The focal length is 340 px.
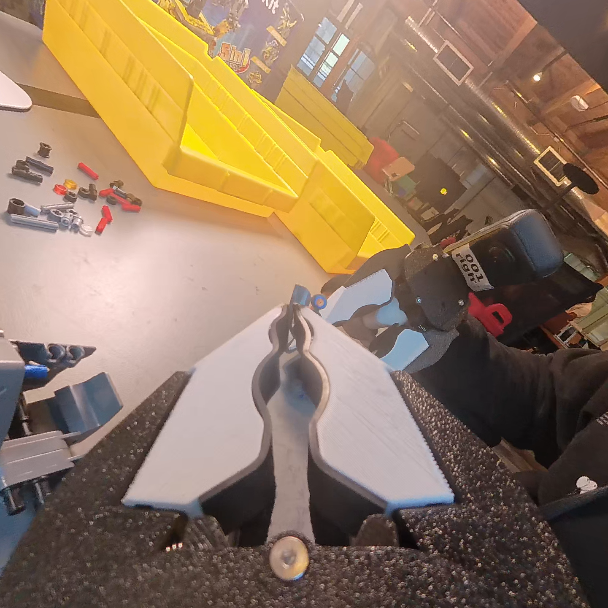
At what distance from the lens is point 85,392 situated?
0.138m

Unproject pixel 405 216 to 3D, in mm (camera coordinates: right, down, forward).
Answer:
(423, -349, 1491)

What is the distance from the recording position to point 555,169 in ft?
16.945

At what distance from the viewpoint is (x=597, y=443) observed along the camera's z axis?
11.05 inches

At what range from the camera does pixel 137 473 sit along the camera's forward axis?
0.065 metres

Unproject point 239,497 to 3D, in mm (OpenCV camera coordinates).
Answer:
(-13, 39, 63)

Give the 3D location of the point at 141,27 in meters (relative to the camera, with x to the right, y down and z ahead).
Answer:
(-0.140, -0.232, 0.320)

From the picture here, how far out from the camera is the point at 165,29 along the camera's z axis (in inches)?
20.16

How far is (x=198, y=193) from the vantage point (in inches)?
15.10

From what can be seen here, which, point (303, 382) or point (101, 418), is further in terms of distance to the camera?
point (303, 382)

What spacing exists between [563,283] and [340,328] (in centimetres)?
128.9

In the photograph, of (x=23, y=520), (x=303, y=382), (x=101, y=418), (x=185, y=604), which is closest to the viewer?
(x=185, y=604)

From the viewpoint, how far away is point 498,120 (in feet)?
17.628

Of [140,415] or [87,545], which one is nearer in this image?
[87,545]

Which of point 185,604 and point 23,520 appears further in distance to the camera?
point 23,520

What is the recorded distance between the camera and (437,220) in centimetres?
425.4

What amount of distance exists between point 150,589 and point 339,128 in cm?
108.4

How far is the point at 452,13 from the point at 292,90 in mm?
5476

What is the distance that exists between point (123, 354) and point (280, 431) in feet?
0.351

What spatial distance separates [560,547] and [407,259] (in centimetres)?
24.4

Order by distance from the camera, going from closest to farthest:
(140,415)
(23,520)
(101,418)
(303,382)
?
(140,415) → (23,520) → (101,418) → (303,382)

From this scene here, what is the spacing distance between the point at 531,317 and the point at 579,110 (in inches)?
209.89

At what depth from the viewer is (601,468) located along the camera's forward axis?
264mm
